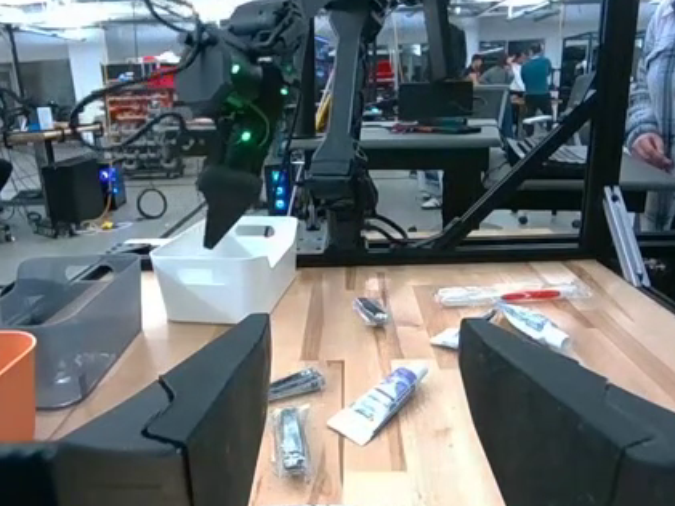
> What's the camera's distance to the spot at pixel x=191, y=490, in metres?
roughly 0.060 m
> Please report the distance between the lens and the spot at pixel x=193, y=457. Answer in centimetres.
roughly 6.0 cm
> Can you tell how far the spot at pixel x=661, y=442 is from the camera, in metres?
roughly 0.059 m
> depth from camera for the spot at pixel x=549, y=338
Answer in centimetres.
roughly 40.3 cm
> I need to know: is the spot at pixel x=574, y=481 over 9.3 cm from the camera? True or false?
false
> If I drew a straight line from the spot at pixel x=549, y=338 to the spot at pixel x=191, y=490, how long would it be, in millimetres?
roughly 388 mm
